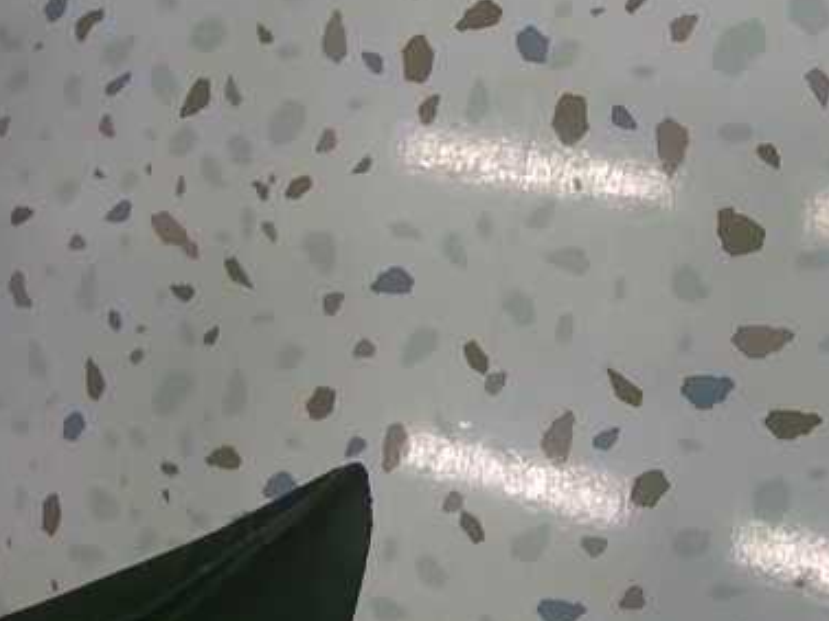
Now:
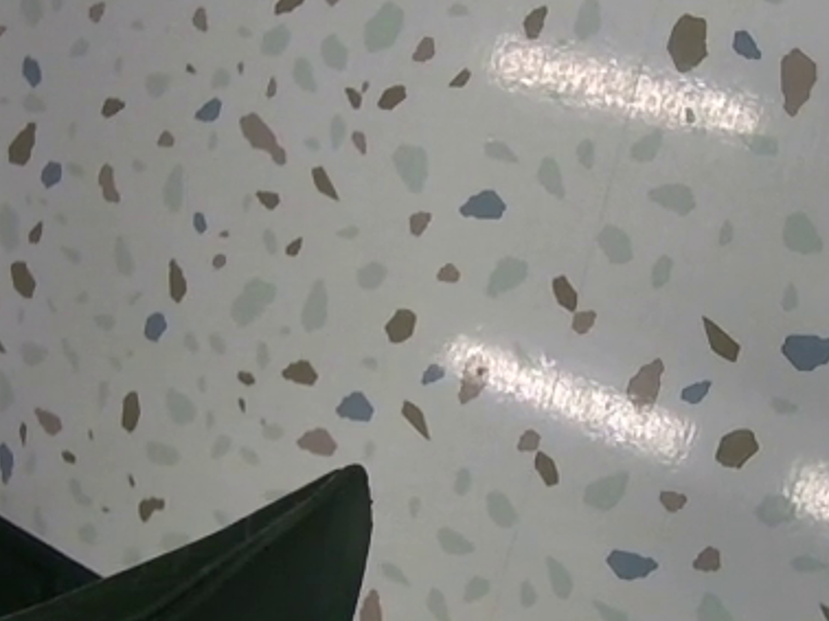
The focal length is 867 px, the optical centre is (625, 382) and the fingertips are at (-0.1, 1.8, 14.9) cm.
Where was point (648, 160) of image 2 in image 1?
[543, 227]
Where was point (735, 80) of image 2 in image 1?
[616, 149]
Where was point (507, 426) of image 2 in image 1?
[431, 490]
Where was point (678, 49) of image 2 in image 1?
[562, 125]
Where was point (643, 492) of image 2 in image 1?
[566, 540]
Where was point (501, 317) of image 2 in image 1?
[417, 385]
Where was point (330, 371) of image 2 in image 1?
[253, 454]
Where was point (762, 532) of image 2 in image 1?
[680, 565]
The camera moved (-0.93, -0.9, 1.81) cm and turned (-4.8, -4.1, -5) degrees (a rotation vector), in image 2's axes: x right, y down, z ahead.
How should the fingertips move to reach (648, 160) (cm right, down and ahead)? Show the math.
In image 1: (543, 227)
Lens distortion: small
Corrected for the turn = (543, 227) rotated by (4.8, 4.1, 5) degrees = (621, 148)
Parallax in x = 621 - 648 = -27 px
Pixels from centre = 621 - 625 = -4 px
Depth = (focal length * move right - pixels from centre * move ahead) / parallax = (867 * (-0.93) - (-4) * 1.81) / (-27) = (-806.31 - (-7.24)) / (-27) = -799.07 / (-27) = 29.6 cm
Right of the camera = (x - centre x) * depth / focal length = (648 - 625) * 29.6 / 867 = 0.8 cm
Down from the camera = (y - centre y) * depth / focal length = (160 - 382) * 29.6 / 867 = -7.6 cm
Offset = (right, down, depth) - fingertips = (0.8, -7.6, 29.6) - (-0.1, 1.8, 14.9) = (0.9, -9.4, 14.7) cm
If I closed now, would that point be between the fingertips? no
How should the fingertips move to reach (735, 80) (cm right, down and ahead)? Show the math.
In image 1: (616, 149)
Lens distortion: small
Corrected for the turn = (616, 149) rotated by (4.8, 4.1, 5) degrees = (703, 71)
Parallax in x = 703 - 735 = -32 px
Pixels from centre = 703 - 625 = 78 px
Depth = (focal length * move right - pixels from centre * move ahead) / parallax = (867 * (-0.93) - 78 * 1.81) / (-32) = (-806.31 - 141.18) / (-32) = -947.49 / (-32) = 29.6 cm
Right of the camera = (x - centre x) * depth / focal length = (735 - 625) * 29.6 / 867 = 3.8 cm
Down from the camera = (y - centre y) * depth / focal length = (80 - 382) * 29.6 / 867 = -10.3 cm
Offset = (right, down, depth) - fingertips = (3.8, -10.3, 29.6) - (-0.1, 1.8, 14.9) = (3.9, -12.1, 14.7) cm
If I closed now, would that point be between the fingertips? no
